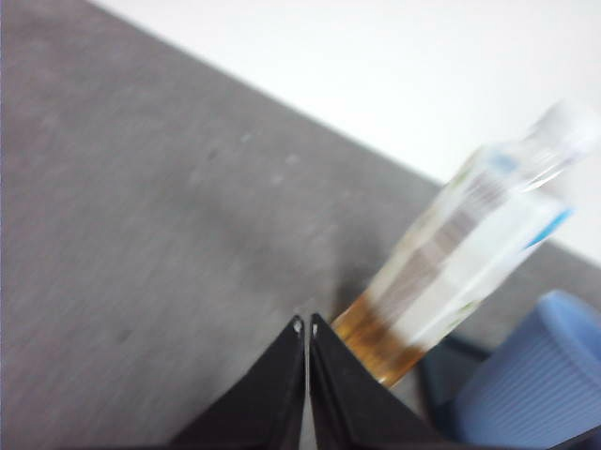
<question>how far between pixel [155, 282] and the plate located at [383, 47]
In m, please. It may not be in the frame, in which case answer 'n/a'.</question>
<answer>n/a</answer>
